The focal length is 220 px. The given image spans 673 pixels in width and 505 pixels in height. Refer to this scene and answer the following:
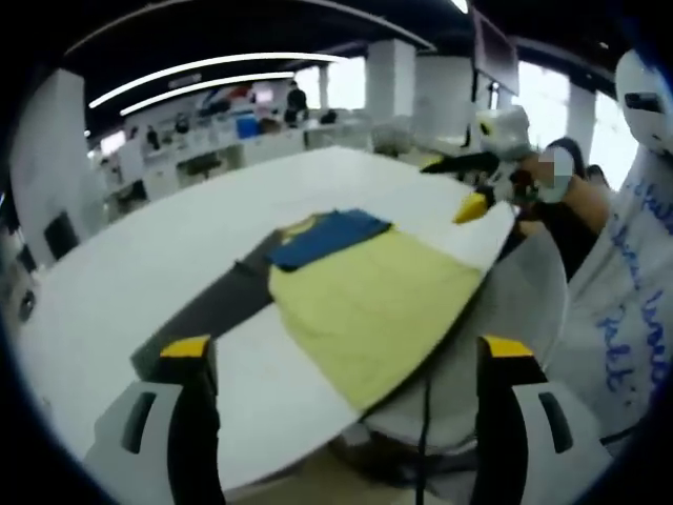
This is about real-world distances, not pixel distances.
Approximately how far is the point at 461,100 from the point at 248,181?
482.8cm

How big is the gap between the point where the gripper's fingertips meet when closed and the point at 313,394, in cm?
18.8

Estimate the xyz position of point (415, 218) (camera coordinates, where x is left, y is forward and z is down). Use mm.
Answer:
(-201, 612, -80)

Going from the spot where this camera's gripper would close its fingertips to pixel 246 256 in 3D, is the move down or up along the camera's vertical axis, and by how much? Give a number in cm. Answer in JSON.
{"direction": "up", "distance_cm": 2.8}

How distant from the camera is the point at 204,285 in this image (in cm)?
39.0

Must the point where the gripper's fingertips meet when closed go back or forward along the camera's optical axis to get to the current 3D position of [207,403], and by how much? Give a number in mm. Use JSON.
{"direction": "back", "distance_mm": 67}

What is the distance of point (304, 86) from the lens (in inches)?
209.83

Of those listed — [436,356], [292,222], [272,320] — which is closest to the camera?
[436,356]

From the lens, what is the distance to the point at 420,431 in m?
0.192

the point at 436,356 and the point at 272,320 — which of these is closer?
the point at 436,356

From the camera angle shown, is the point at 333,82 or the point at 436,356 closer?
the point at 436,356

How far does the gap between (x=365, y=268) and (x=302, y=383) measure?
25.1 centimetres

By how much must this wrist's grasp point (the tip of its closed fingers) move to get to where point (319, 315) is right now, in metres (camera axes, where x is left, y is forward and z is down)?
(0.040, 0.223, 0.060)

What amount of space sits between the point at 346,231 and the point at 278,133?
2.329 m

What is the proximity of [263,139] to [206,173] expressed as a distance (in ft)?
4.059

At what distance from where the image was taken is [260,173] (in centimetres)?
97.2

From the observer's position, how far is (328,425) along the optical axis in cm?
20.7

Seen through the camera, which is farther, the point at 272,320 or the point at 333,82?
the point at 333,82

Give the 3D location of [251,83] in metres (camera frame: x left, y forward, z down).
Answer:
(2.656, 4.705, -4.620)

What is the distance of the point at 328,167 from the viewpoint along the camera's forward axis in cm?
100.3

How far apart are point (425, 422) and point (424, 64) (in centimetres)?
578.3

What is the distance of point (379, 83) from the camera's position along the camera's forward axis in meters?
3.673

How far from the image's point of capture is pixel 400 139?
334.1 centimetres

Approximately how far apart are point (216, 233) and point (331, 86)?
6.358 metres

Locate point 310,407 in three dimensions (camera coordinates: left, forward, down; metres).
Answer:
(0.044, 0.226, 0.203)

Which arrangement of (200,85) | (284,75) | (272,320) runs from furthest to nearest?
(284,75), (200,85), (272,320)

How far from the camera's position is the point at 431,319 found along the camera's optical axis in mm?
337
